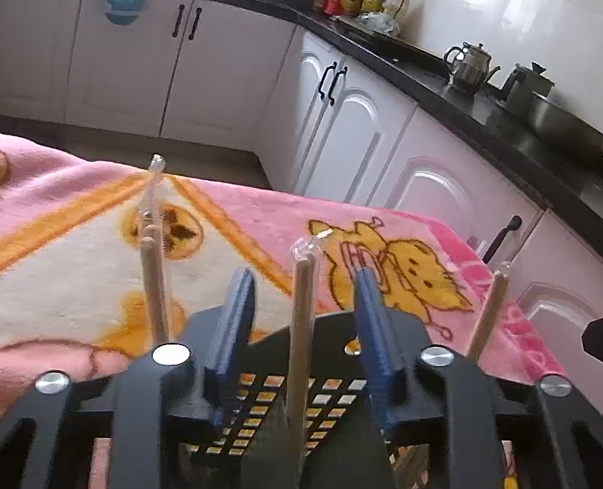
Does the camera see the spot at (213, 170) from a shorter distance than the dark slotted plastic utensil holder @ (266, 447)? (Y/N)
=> N
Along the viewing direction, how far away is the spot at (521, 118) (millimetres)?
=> 935
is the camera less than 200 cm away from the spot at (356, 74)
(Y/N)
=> Y
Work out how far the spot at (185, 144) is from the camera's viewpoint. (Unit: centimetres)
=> 156.7
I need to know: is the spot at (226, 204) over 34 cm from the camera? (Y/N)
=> Y
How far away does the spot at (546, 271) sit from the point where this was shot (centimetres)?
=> 52.4
